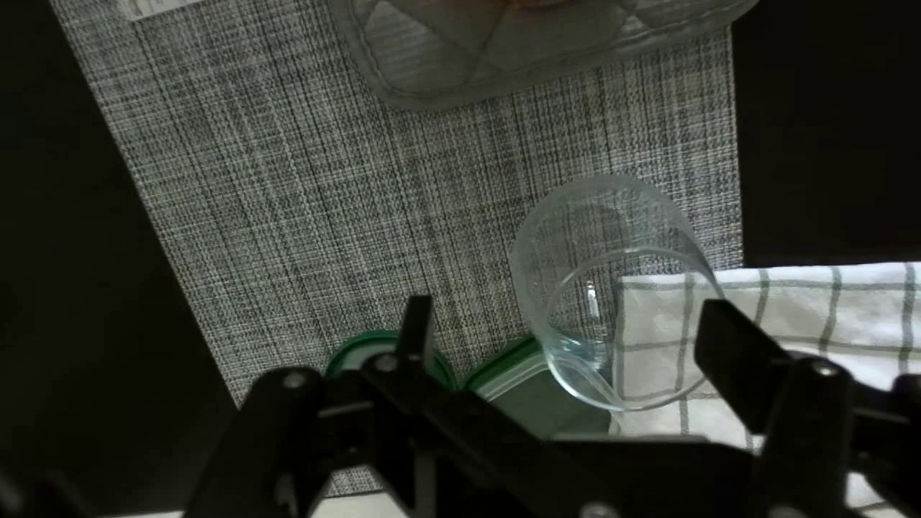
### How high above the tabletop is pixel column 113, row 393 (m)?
Approx. 0.000 metres

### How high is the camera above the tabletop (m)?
Approx. 0.288 metres

